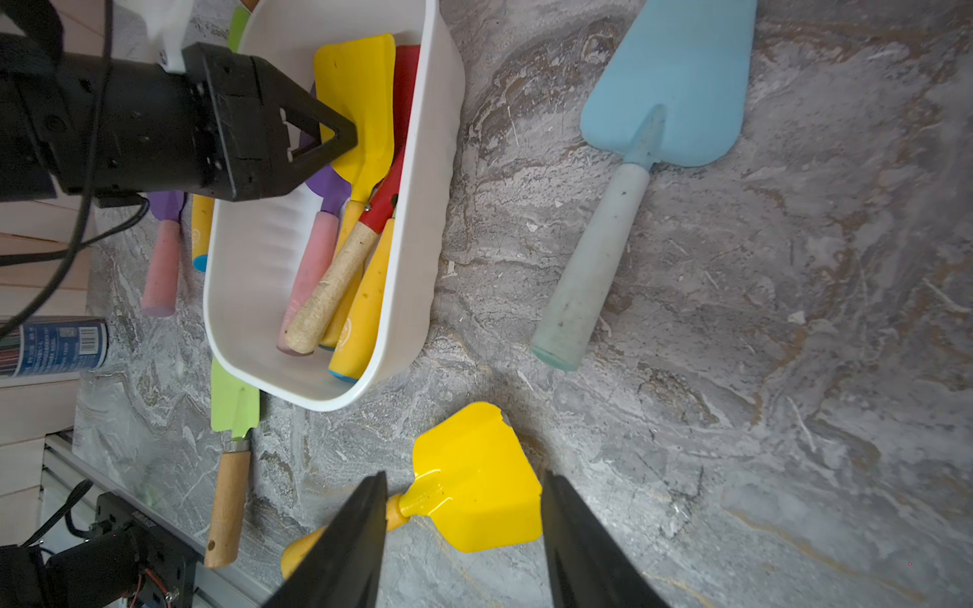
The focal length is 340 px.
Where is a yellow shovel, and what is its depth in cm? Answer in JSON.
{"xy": [474, 490], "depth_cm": 21.0}
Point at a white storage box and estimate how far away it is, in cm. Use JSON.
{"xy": [258, 239], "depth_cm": 25.8}
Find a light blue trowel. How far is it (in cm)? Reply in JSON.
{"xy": [664, 108], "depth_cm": 17.8}
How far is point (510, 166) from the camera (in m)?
0.218
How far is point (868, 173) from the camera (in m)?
0.147
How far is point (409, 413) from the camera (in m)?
0.241
